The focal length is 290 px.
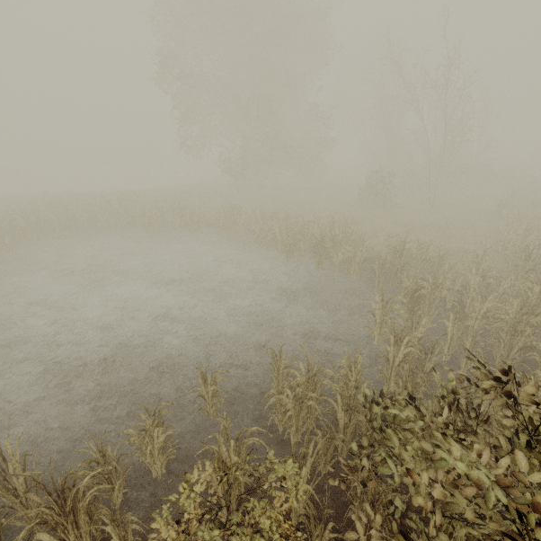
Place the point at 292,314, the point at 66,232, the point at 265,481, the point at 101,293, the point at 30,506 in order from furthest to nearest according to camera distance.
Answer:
1. the point at 66,232
2. the point at 101,293
3. the point at 292,314
4. the point at 30,506
5. the point at 265,481

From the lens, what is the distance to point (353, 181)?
33165mm

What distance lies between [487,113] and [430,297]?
31761mm

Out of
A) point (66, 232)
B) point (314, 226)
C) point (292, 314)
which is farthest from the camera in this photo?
point (66, 232)

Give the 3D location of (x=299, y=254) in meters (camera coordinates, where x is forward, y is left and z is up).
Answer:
(14.79, -1.51, 0.81)

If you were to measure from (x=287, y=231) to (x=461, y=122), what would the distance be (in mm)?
15941

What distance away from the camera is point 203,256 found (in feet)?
48.6

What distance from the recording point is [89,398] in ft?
22.6

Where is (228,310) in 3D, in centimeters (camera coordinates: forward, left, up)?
(1025, 148, -142)

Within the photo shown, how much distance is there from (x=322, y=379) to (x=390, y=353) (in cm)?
205

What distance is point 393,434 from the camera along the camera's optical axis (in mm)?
3259

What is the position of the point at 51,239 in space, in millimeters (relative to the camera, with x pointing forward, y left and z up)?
(17361, 13048, 1846)

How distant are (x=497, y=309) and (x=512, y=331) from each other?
2318mm

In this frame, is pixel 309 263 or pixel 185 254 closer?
pixel 309 263

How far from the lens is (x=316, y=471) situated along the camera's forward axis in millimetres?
4826

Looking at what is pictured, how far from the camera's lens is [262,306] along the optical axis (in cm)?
1041

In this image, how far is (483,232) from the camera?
54.3 ft

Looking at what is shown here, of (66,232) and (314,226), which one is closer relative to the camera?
(314,226)

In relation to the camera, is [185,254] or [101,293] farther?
[185,254]

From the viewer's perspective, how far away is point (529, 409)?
102 inches

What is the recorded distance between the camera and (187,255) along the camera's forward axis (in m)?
15.0
